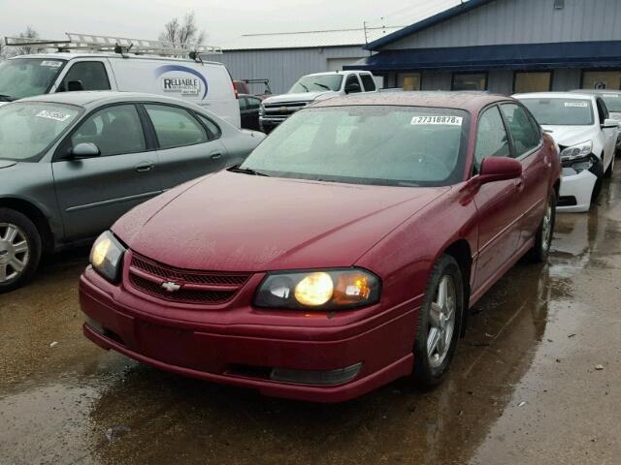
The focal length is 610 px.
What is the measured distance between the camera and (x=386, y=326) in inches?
106

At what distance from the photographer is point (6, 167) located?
15.9ft

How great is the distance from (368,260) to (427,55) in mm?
21724

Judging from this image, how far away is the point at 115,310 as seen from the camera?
288 cm

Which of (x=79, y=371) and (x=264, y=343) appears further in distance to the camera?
(x=79, y=371)

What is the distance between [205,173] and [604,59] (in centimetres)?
1817

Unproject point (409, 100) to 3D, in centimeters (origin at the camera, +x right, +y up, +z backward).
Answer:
(70, 93, -425)

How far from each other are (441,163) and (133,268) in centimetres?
191

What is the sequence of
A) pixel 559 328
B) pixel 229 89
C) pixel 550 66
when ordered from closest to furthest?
1. pixel 559 328
2. pixel 229 89
3. pixel 550 66

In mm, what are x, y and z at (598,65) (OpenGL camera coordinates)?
(9567, 5566, -20156)

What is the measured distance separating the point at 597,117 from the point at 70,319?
317 inches

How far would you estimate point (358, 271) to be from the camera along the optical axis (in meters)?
2.62

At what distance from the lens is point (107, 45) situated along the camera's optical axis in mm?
10227

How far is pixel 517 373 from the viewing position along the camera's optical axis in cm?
350

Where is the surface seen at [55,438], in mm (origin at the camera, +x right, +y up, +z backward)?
(-1190, -963, -2832)

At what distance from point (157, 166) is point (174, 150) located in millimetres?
299

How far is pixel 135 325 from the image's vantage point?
2783 millimetres

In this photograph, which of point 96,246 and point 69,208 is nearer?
point 96,246

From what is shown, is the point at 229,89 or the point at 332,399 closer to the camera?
the point at 332,399

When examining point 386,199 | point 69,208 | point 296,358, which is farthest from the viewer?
point 69,208

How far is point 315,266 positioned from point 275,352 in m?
0.40

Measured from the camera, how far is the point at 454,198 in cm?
337

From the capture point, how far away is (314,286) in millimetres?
2582
